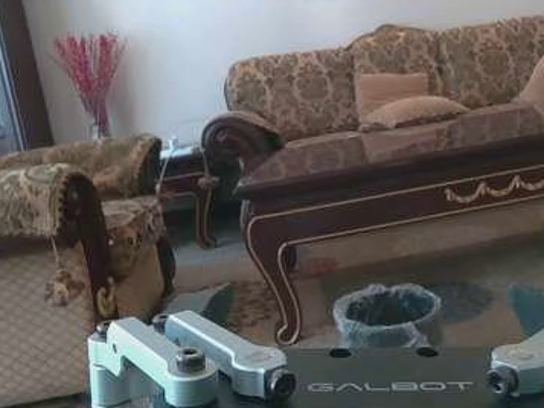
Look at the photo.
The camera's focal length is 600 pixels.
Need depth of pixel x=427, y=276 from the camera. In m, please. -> 2.22m
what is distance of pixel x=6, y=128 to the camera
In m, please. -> 3.54m
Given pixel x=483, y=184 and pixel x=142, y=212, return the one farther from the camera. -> pixel x=142, y=212
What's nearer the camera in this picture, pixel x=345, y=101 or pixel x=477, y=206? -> pixel x=477, y=206
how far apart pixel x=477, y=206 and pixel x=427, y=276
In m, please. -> 0.49m
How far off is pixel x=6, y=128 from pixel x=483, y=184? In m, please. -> 2.79m
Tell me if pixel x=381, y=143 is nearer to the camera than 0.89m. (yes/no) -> no
